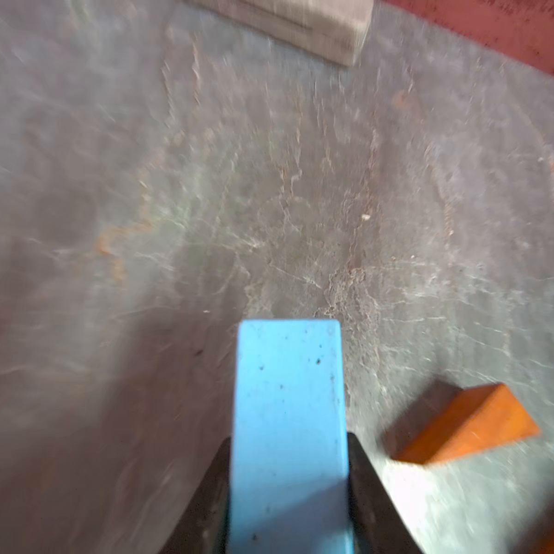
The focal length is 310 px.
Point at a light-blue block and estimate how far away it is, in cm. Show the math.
Location: (290, 512)
Opposite edges: (231, 436), (346, 436)
Size in pixels = 346 − 231 = 115 px
Actual size ≈ 2.8 cm
Depth = focal length × actual size / size in pixels = 310 × 2.8 / 115 = 7.5 cm
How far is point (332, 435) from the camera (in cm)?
7.5
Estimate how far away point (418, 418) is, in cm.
16.8
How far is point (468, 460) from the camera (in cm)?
16.4
